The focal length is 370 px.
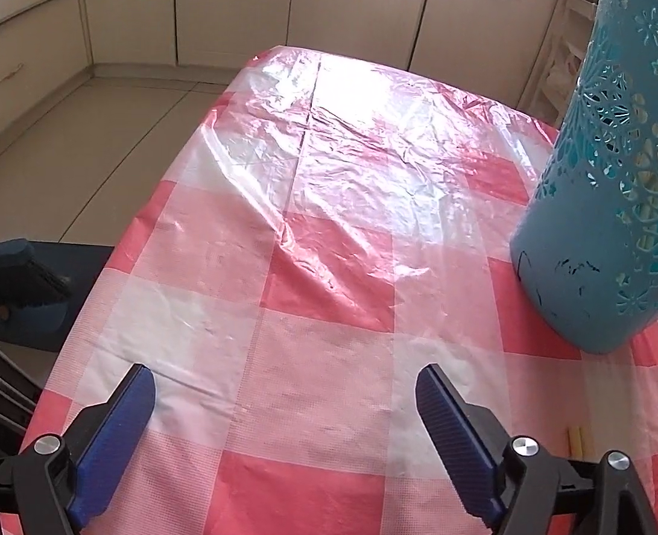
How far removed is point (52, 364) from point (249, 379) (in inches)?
22.16

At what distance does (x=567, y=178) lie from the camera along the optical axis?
14.0 centimetres

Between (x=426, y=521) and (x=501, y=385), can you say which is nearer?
(x=426, y=521)

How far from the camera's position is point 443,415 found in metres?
0.098

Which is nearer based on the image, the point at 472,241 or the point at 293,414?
the point at 293,414

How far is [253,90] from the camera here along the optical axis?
0.245 meters

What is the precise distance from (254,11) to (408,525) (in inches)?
45.96

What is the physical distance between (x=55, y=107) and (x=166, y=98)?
418mm

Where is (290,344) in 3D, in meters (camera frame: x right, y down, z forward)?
(-0.014, 0.028, 0.134)

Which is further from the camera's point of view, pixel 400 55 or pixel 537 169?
pixel 400 55

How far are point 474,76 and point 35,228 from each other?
123.8cm

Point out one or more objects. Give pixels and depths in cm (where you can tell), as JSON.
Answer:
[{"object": "teal basket", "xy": [642, 214]}, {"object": "counter", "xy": [321, 509], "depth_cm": 9.9}, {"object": "broom", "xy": [18, 263], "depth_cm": 33.9}]

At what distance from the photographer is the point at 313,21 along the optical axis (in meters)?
0.897

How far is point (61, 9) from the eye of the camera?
0.730m

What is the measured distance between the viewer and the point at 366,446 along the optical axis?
0.380 feet

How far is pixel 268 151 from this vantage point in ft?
0.665

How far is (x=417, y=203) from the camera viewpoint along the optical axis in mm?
202

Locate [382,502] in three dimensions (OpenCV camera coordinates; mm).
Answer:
(20, 77, 104)
